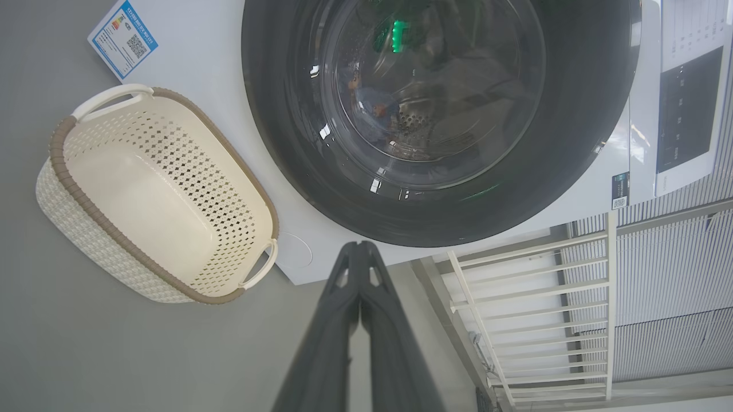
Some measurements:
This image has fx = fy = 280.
- Please tell me the depth of point <627, 122> as seen from the camera. I need it in cm.
- Around 35.0 centimeters.
- What's the distance from my viewpoint to point <281, 335> (cm)?
- Around 62.6 centimeters.
- how far away is point <259, 327> from point <676, 146>
I need it in cm.
- Around 76.1 centimeters.
- Nearer to camera: point <275, 136>, or point <174, 211>?
- Point <275, 136>.
- i need the depth for point <676, 146>
I need it in cm.
- Around 35.9 centimeters.
- What's the distance between point <281, 335> and point <627, 122> (cm)?
- Around 72.4 centimeters.
